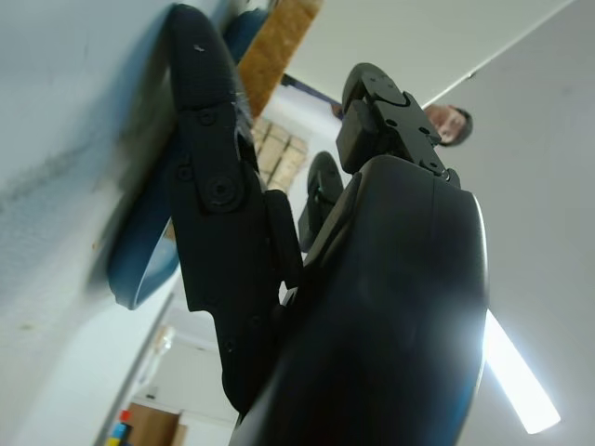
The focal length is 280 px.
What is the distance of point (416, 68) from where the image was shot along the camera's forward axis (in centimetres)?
23.2

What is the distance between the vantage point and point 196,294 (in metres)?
0.074

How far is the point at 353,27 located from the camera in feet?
0.705

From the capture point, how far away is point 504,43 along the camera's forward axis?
0.193 m

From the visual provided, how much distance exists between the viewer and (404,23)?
0.201 m

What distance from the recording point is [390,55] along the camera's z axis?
22.8 centimetres

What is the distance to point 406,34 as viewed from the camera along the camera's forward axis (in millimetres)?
208
